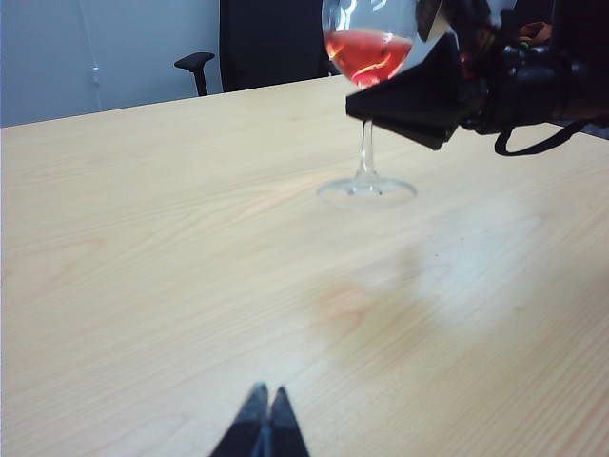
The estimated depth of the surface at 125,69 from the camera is 176.1 centimetres.
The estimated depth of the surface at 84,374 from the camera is 26.8 centimetres.
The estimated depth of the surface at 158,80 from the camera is 185.4 centimetres.
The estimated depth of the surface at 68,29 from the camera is 159.5 centimetres.
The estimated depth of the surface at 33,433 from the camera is 23.3 centimetres.
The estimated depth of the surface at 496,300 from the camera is 33.7 centimetres.
